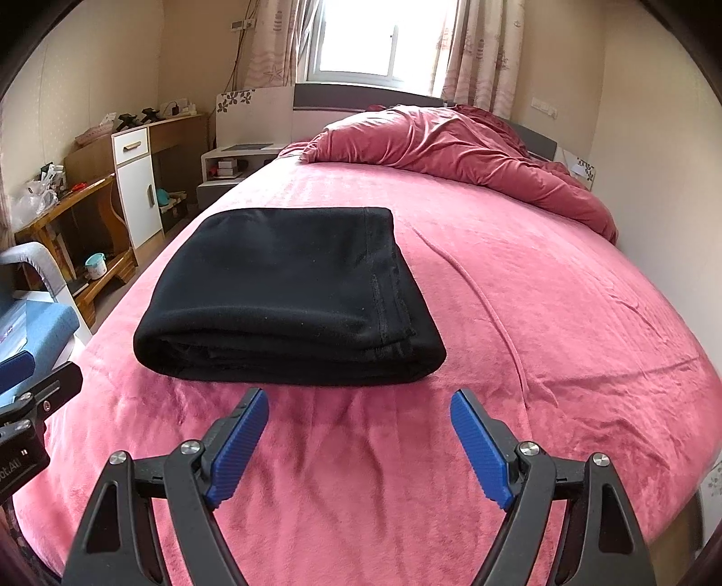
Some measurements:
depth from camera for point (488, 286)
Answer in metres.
It's 0.418 metres away.
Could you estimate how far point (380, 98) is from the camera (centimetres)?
139.9 centimetres or so.
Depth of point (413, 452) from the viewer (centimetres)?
Point (413, 452) sits about 20.5 centimetres away.
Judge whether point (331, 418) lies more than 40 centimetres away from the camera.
no
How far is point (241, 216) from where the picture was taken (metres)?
Approximately 0.311 metres.
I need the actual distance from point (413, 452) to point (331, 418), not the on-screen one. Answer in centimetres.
roughly 7.3 centimetres
